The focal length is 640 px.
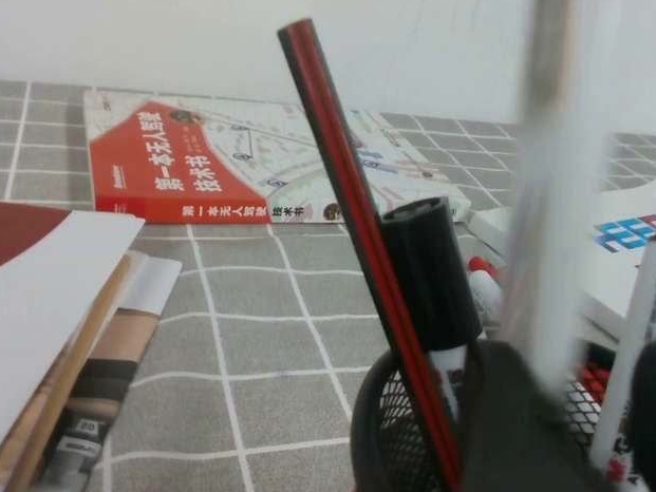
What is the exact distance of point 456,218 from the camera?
17.27 inches

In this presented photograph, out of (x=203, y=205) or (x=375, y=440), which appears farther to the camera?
(x=203, y=205)

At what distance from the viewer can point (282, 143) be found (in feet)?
1.528

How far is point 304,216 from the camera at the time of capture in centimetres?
39.6

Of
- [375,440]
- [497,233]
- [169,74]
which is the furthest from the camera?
[169,74]

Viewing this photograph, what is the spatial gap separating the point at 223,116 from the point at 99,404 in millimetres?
297

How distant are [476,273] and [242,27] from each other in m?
0.325

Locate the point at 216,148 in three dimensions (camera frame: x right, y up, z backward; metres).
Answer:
(-0.076, 0.066, -0.435)

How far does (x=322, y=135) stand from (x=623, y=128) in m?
0.700

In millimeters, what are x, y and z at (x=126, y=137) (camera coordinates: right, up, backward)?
(-132, 71, -420)

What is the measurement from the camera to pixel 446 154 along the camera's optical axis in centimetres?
55.8

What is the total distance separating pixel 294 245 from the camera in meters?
0.372

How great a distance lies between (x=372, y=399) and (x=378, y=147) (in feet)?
1.265

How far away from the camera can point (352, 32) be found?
0.586 metres

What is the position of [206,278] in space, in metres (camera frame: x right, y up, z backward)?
(-0.062, -0.016, -0.325)

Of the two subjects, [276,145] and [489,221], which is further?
[276,145]

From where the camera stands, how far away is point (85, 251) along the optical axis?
29.4 cm

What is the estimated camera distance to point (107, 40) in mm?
531

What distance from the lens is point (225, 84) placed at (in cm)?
57.8

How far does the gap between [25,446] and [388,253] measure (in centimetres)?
14.1

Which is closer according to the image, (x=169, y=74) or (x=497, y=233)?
(x=497, y=233)

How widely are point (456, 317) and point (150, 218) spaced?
0.859 ft

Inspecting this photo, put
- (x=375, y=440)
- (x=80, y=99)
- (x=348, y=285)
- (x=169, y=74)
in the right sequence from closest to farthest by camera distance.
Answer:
1. (x=375, y=440)
2. (x=348, y=285)
3. (x=80, y=99)
4. (x=169, y=74)
